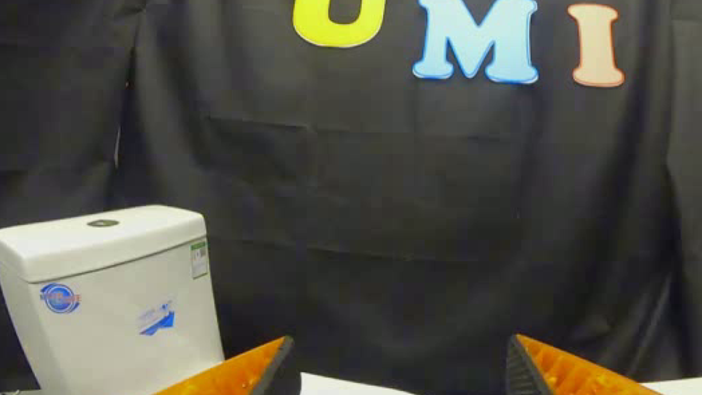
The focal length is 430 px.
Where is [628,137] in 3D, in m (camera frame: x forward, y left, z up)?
(1.003, -0.762, 0.175)

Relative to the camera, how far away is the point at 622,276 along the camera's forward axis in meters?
1.059

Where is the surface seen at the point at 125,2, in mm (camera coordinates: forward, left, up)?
(1072, 734, 652)

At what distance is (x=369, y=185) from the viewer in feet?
3.927

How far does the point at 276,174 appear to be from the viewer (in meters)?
1.233

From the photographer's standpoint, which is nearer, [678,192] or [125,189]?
[678,192]

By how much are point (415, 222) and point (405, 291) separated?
0.793 feet

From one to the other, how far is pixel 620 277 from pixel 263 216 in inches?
42.32

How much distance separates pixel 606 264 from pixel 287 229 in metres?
0.946

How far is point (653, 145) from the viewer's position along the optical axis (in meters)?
0.949

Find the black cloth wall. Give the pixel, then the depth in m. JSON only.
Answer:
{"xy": [403, 224], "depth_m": 1.199}

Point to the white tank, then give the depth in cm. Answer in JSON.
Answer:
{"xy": [105, 304], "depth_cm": 50.2}

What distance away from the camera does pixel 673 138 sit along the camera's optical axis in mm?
894

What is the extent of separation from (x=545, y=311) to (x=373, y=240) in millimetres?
583

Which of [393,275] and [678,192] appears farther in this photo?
[393,275]

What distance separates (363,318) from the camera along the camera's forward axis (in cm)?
128.1

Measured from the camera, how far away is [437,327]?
1246 millimetres

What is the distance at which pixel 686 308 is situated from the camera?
2.672ft
